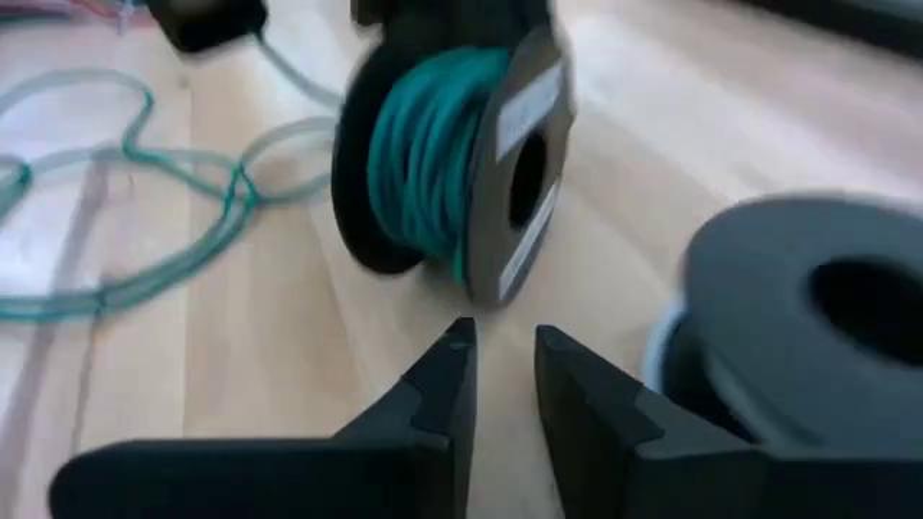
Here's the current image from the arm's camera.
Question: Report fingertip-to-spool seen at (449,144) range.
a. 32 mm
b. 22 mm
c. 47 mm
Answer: c

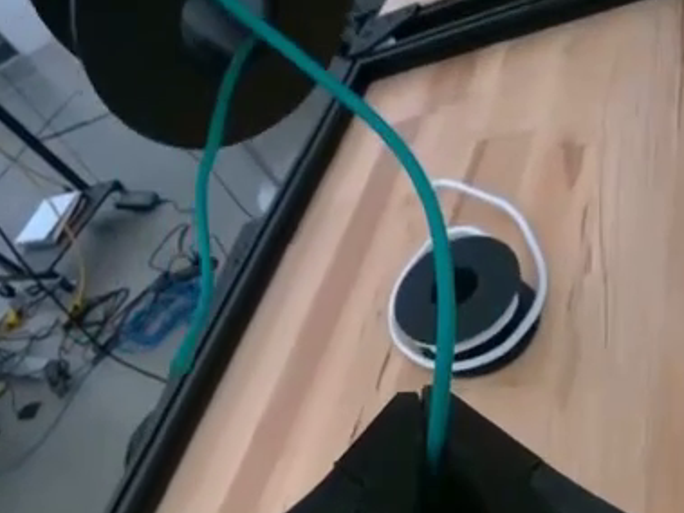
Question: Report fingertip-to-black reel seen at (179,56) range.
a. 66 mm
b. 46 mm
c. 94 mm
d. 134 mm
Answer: c

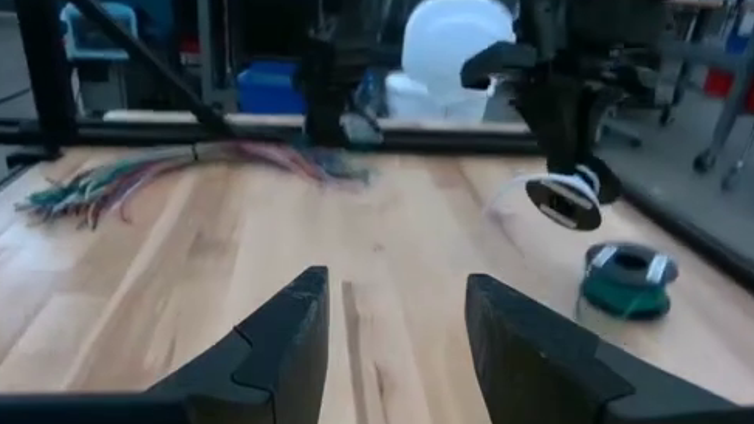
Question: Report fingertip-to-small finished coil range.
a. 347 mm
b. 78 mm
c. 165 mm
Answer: a

